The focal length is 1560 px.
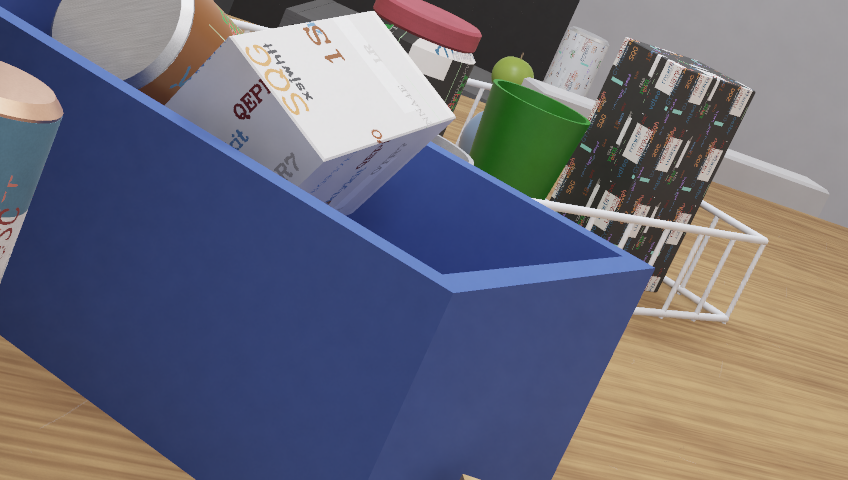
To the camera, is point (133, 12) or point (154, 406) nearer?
point (154, 406)

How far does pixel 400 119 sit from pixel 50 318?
6.74 inches

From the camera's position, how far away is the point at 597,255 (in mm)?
729

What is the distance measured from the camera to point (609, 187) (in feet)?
3.775

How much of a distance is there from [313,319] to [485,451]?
11.9 cm

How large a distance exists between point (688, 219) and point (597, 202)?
0.091 metres

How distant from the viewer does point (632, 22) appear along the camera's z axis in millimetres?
3908

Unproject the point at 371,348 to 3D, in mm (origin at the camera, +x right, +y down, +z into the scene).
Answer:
(-19, 40, 571)

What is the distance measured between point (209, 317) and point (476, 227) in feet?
0.627

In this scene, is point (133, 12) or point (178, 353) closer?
point (178, 353)

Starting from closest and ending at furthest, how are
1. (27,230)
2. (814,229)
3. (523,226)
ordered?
(27,230) → (523,226) → (814,229)

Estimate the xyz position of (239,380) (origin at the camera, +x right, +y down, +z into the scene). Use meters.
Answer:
(-0.071, 0.054, 0.600)

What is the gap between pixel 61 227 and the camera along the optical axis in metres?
0.641

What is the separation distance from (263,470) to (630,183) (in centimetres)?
59.6

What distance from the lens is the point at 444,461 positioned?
628 millimetres

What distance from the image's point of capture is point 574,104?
191.1cm

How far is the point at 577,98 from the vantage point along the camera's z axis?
1.935 m

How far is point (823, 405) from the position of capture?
1118 mm

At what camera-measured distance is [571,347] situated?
686 millimetres

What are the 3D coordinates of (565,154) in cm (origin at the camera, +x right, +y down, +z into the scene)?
(10.0, -6.1, 111.0)

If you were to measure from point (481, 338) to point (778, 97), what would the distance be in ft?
11.254

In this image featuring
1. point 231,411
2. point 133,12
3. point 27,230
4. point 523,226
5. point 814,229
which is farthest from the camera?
point 814,229

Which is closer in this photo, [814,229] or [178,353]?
[178,353]
